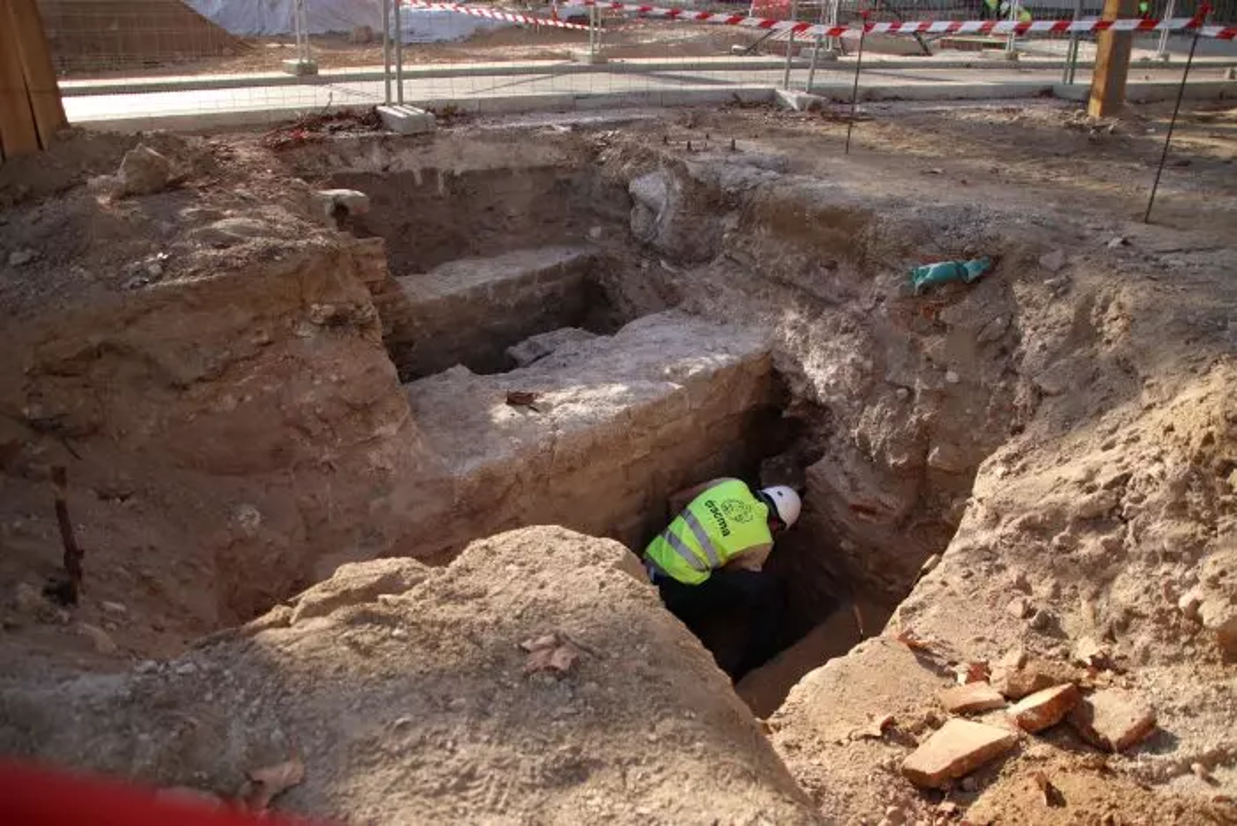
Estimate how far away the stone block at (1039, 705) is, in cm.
362.5
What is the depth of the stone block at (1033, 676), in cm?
381.6
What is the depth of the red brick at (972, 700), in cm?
377.5
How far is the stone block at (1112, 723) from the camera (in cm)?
356.6
